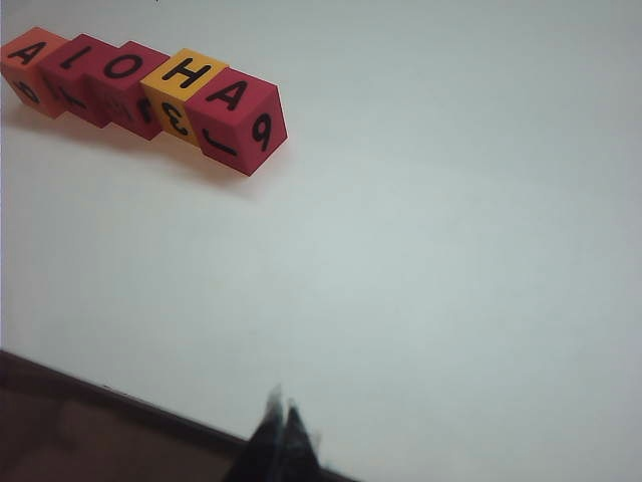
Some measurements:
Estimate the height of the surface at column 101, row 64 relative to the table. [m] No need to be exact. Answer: 0.05 metres
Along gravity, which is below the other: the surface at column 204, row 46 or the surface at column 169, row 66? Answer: the surface at column 204, row 46
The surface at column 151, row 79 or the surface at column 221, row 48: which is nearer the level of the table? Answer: the surface at column 221, row 48
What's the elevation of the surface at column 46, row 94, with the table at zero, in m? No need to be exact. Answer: 0.02 metres
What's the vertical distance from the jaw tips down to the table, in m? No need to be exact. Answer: 0.16 metres
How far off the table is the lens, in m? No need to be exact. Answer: 0.26 metres
